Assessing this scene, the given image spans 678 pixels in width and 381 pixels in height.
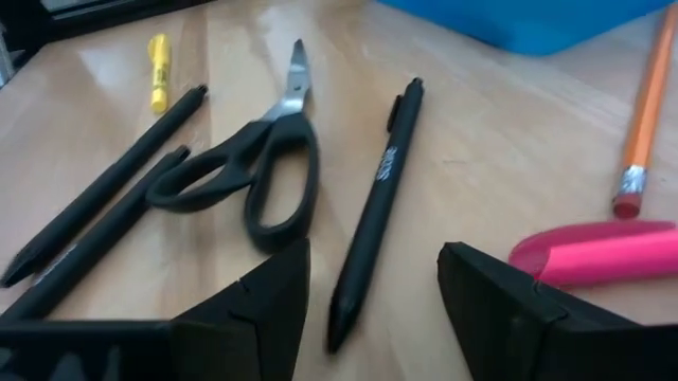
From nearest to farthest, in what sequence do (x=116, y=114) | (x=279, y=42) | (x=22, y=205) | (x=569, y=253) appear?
(x=569, y=253) → (x=22, y=205) → (x=116, y=114) → (x=279, y=42)

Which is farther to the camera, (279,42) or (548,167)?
(279,42)

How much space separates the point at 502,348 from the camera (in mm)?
72

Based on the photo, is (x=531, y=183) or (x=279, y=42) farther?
(x=279, y=42)

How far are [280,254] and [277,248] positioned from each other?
0.088 feet

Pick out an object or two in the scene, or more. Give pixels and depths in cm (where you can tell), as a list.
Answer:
- pink marker [593,254]: 9.3 cm
- yellow stick [157,70]
- black pen [377,201]: 11.8 cm
- scissors [265,168]: 13.8 cm

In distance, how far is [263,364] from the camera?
6.2 centimetres

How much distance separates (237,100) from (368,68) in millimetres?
76

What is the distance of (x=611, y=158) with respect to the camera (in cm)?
12.9

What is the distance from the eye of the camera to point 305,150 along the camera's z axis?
5.90 inches

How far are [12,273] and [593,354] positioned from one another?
167mm

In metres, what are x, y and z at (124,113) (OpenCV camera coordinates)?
(-0.123, -0.044, 0.192)

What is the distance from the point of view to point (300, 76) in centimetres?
18.8

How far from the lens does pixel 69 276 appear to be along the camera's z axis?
0.382 feet

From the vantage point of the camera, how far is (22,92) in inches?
8.86

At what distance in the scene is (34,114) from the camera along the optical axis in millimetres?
203

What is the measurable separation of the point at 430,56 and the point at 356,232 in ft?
0.444

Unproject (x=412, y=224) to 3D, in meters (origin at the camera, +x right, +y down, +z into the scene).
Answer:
(0.024, 0.011, 0.119)
